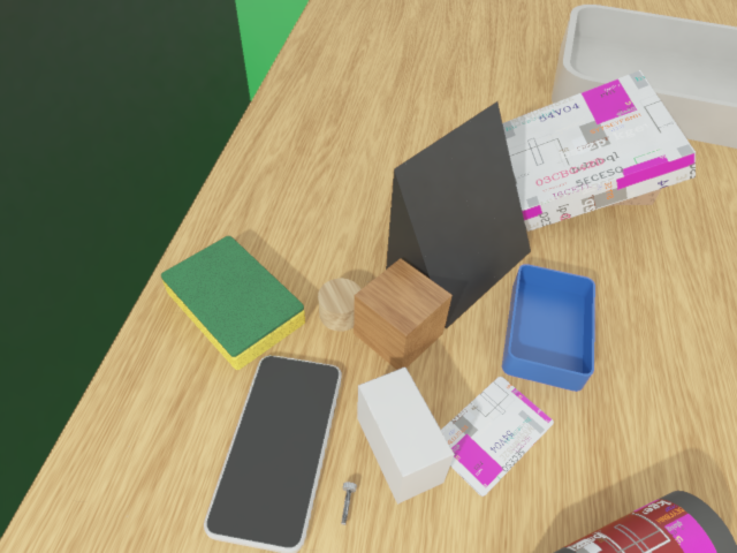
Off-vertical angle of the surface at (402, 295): 90 deg
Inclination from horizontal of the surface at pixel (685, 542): 2 deg
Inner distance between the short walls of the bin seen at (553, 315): 10 centimeters
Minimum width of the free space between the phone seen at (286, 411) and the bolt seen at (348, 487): 2 centimeters
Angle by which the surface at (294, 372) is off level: 0 deg
